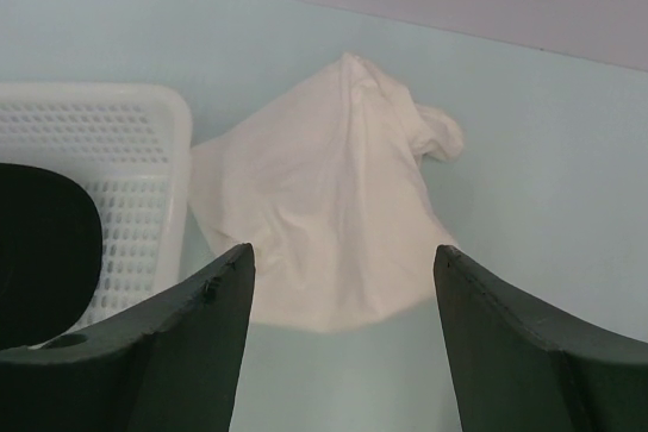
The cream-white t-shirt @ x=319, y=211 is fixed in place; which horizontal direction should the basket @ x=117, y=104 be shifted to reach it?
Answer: right
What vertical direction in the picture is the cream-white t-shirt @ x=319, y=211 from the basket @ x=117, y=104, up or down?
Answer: down
